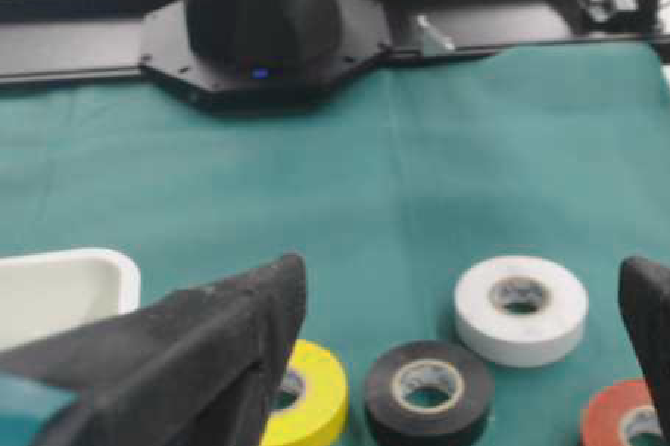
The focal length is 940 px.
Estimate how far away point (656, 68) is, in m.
0.793
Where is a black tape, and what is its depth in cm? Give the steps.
Position in the image: (407, 429)
Endpoints: (365, 400), (491, 400)
Span in pixels = 491 - 365 = 126 px
True span: about 6.4 cm
Distance from the camera = focal length * true span / span in pixels = 940 * 6.4 / 126 = 47.7 cm
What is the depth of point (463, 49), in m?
0.804
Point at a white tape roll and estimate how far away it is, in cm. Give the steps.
Position in the image: (522, 306)
Endpoints: (455, 311), (586, 311)
Span in pixels = 586 - 455 = 131 px
True span: about 7.4 cm
Distance from the camera = focal length * true span / span in pixels = 940 * 7.4 / 131 = 53.1 cm
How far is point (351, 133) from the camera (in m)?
0.706
